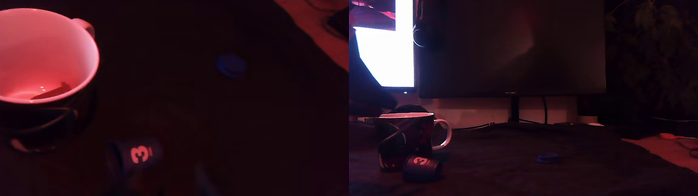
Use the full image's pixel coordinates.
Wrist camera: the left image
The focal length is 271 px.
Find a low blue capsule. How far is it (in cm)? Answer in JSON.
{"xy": [231, 66], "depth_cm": 32.7}
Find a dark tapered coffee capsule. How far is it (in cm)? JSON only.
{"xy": [134, 155], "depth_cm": 20.7}
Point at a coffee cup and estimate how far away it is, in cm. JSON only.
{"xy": [29, 57], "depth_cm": 21.1}
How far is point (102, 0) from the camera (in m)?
0.337
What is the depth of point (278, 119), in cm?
29.7
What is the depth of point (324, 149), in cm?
28.8
